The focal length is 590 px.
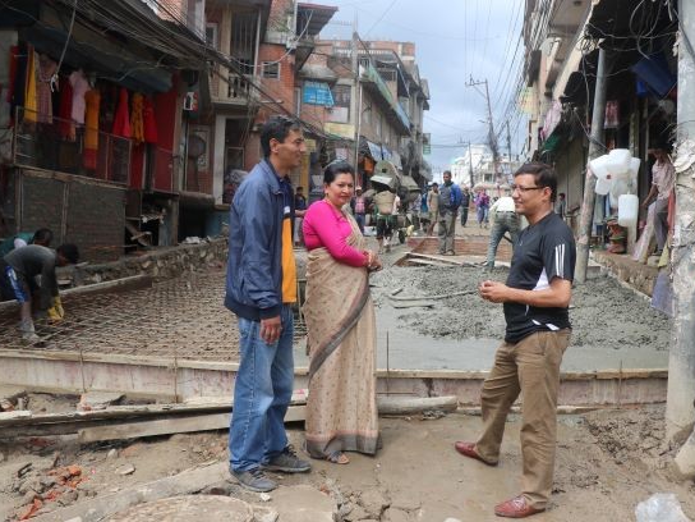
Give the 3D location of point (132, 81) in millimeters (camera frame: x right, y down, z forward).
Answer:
(-4755, -3969, 13202)

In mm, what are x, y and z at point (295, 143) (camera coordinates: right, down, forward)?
(-274, -621, 3150)

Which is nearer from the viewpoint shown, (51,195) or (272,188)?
(272,188)

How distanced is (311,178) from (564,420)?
24.7 meters

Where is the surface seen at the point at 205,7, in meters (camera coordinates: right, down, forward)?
(-4.76, -8.49, 19.92)

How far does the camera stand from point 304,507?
2.83 meters

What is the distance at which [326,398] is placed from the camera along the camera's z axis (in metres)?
3.41

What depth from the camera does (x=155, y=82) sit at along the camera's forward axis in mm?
13645

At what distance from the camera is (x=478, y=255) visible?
46.9 ft

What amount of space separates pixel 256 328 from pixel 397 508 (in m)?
1.19

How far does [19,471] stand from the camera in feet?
12.4

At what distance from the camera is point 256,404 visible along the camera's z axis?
9.95ft

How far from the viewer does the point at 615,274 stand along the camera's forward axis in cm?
920

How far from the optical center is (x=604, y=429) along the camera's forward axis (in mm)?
3893

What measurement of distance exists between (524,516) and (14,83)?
10.1m

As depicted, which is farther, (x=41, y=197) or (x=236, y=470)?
(x=41, y=197)

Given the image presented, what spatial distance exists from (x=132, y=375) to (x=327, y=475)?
2.34 metres

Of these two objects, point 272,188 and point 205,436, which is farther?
point 205,436

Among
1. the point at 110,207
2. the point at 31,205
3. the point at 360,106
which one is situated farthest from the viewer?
the point at 360,106

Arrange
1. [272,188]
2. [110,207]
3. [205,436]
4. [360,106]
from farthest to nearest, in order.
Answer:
[360,106], [110,207], [205,436], [272,188]

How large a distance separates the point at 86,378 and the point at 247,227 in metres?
2.98

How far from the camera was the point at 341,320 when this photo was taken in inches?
133

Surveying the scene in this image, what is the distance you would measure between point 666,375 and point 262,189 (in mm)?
3165
